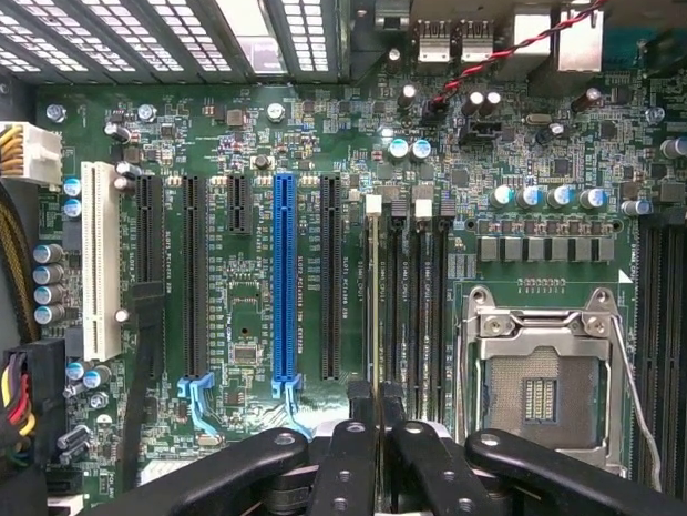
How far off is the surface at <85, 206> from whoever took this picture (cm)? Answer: The depth is 18.6 cm.
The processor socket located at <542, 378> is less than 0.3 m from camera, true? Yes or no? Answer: yes
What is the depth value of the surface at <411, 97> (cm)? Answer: 18.6 cm from the camera.
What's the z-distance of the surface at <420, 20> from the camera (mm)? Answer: Approximately 176 mm.
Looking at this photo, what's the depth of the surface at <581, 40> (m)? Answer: 0.166 m from the camera.
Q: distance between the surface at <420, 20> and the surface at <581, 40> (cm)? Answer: About 6.2 cm apart.
